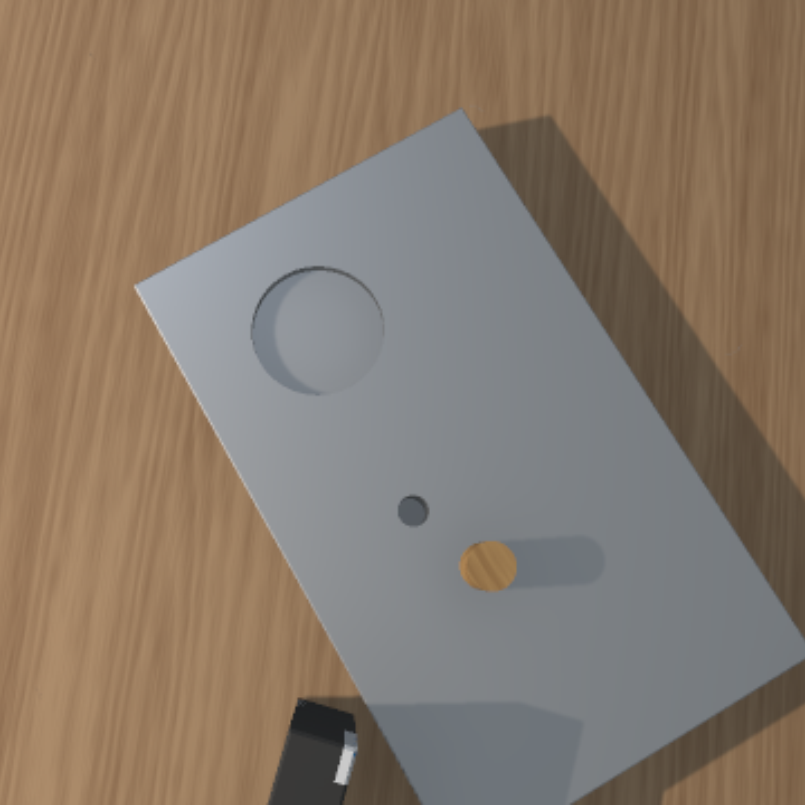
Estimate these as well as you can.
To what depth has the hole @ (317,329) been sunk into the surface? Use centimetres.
approximately 0.4 cm
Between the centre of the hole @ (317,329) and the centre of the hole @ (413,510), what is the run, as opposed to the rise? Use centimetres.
approximately 5.9 cm
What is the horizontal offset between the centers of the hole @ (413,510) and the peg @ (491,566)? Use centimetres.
approximately 2.4 cm
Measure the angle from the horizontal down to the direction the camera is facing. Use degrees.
approximately 79 deg
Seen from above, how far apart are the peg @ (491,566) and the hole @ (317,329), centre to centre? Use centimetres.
approximately 8.2 cm
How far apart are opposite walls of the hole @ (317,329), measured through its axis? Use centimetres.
approximately 3.9 cm
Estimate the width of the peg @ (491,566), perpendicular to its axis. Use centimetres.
approximately 1.3 cm
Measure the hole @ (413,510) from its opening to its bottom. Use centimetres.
approximately 1.4 cm
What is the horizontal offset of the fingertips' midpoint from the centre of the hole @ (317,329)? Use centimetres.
approximately 7.3 cm
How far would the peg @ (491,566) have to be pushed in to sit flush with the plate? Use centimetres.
approximately 1.5 cm
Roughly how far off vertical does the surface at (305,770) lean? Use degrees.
approximately 90 deg
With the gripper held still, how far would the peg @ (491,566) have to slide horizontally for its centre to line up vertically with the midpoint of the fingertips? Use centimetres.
approximately 3.1 cm
